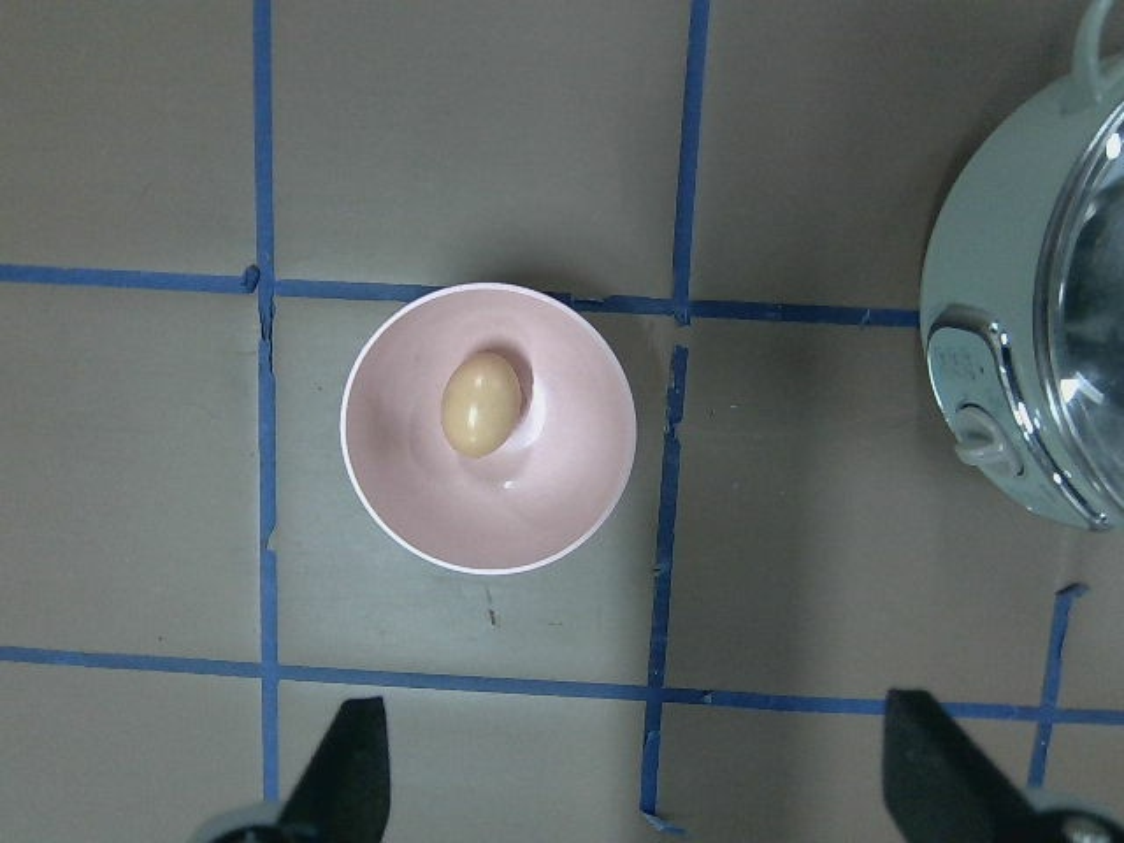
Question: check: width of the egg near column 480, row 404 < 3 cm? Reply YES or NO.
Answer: NO

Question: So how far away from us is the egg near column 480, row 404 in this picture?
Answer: Roughly 43 cm.

